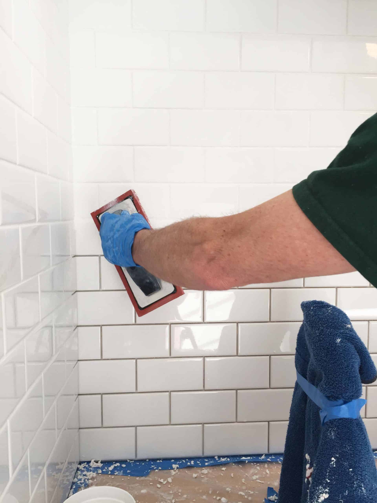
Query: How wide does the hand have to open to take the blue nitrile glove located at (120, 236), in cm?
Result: 9.5
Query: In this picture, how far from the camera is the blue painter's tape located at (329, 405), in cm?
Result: 86.2
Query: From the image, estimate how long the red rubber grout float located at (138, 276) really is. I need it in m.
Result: 0.252
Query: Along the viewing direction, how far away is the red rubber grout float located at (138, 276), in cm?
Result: 121.7
